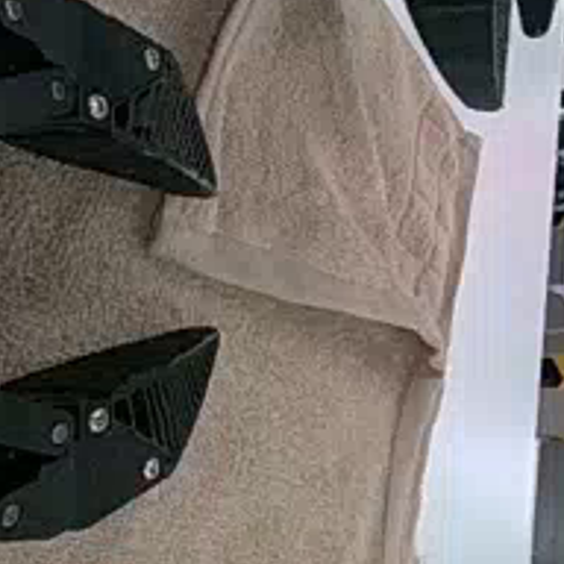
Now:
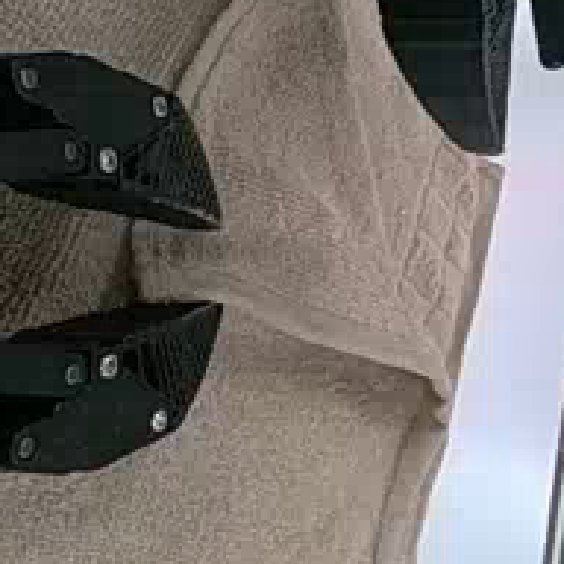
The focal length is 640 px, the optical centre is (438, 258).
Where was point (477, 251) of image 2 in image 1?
[460, 217]
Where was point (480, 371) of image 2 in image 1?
[468, 330]
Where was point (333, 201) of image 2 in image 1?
[329, 163]
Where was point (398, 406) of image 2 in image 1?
[400, 357]
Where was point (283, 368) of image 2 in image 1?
[298, 317]
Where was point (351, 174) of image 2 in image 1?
[351, 135]
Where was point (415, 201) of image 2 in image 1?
[405, 165]
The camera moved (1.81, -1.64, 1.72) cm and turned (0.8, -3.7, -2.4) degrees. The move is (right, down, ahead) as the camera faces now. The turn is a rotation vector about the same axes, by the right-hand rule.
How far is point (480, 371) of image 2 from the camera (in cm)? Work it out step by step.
Match in image 1: (468, 330)
Lens distortion: small
Corrected for the turn = (468, 330) rotated by (-0.8, 3.7, 2.4) degrees = (506, 342)
Parallax in y = 342 - 371 = -29 px
Pixels from centre = 342 - 258 = 84 px
Depth = (focal length · move down - pixels from centre · move ahead) / parallax = (640 · (-1.64) - 84 · 1.72) / (-29) = (-1049.6 - 144.48) / (-29) = -1194.08 / (-29) = 41.2 cm
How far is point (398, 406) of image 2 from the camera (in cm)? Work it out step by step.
Match in image 1: (400, 357)
Lens distortion: small
Corrected for the turn = (400, 357) rotated by (-0.8, 3.7, 2.4) degrees = (437, 365)
Parallax in y = 365 - 406 = -41 px
Pixels from centre = 365 - 258 = 107 px
Depth = (focal length · move down - pixels from centre · move ahead) / parallax = (640 · (-1.64) - 107 · 1.72) / (-41) = (-1049.6 - 184.04) / (-41) = -1233.64 / (-41) = 30.1 cm
